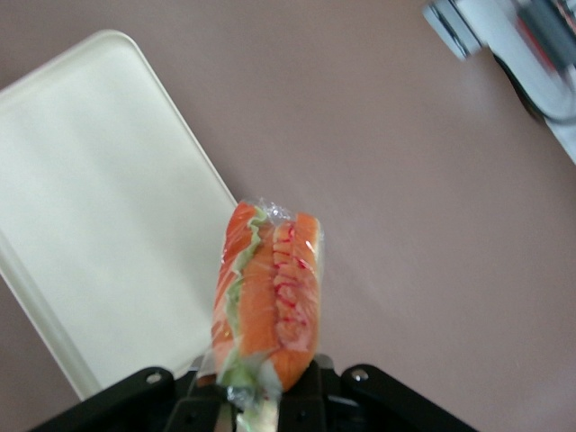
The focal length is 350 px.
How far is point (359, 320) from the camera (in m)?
0.409
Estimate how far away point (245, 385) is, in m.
0.110
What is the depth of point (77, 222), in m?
0.400
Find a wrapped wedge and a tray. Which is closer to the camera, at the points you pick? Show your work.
Wrapped wedge: pixel (267, 292), depth ≈ 13.5 cm
Tray: pixel (91, 207), depth ≈ 40.0 cm
Comparison: 13.5 < 40.0
Answer: wrapped wedge
